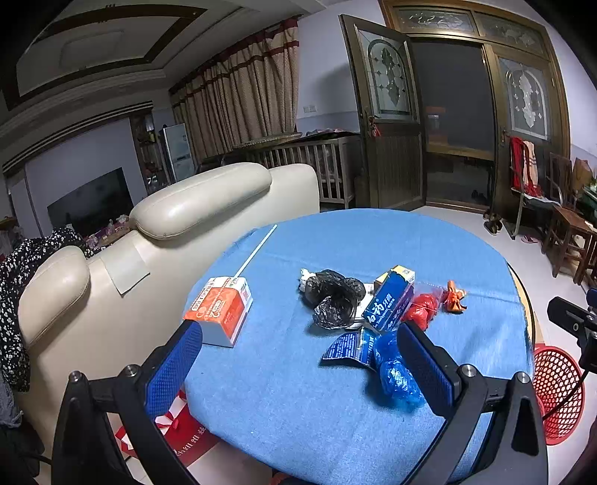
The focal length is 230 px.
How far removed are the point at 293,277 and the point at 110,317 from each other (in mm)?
521

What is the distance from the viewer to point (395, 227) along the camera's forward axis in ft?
2.356

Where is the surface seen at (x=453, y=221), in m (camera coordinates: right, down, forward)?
(1.644, -0.368, 2.007)

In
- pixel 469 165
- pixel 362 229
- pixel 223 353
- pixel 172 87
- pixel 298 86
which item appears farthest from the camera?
pixel 172 87

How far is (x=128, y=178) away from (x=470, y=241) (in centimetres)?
467.4

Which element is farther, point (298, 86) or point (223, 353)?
point (298, 86)

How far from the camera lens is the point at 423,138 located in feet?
6.645

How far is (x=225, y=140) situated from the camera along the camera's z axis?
11.156 ft

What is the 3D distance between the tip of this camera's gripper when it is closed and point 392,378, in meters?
0.224

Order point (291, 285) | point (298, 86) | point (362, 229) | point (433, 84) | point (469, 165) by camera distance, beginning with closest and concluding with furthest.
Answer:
1. point (291, 285)
2. point (362, 229)
3. point (433, 84)
4. point (469, 165)
5. point (298, 86)

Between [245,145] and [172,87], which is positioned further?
[172,87]

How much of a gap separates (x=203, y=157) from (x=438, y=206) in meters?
4.008

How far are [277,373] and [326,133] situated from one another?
2200 mm

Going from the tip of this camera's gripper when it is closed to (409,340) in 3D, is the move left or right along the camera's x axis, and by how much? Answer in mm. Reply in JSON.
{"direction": "right", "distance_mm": 54}

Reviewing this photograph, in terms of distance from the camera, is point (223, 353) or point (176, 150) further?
point (176, 150)

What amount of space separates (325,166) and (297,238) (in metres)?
1.709

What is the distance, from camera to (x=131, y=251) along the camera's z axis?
1.709ft

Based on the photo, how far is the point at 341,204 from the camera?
235.5 centimetres

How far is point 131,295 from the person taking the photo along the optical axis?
502mm

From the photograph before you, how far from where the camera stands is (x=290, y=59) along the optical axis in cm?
217.2

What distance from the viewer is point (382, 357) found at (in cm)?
29.9

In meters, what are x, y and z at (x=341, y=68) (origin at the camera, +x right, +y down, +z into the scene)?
(0.525, -2.264, 2.031)

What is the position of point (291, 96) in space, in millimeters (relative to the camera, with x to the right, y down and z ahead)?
(-90, -2124, 2512)

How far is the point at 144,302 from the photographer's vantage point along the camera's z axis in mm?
534

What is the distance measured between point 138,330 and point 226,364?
366 millimetres

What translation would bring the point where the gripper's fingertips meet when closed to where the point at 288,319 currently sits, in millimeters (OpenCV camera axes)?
(-19, 92, 319)

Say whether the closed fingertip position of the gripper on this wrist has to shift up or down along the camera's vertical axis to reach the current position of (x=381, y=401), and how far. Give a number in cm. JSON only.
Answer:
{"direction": "down", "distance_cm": 17.6}
